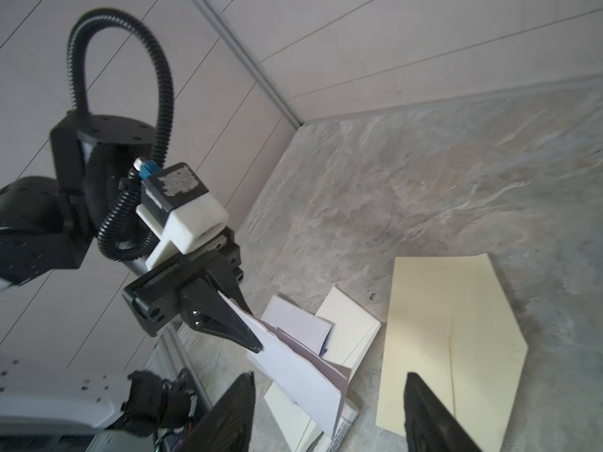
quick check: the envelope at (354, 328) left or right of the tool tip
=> Hmm, right.
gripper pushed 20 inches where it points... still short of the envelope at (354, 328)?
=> No
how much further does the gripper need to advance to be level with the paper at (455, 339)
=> About 6.6 inches, forward only.
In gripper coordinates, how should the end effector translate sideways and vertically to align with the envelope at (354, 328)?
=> Move 2.1 inches right and 8.1 inches down.
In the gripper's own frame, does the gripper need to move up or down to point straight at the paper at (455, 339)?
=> Go down.
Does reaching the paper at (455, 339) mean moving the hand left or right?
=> My answer: right.
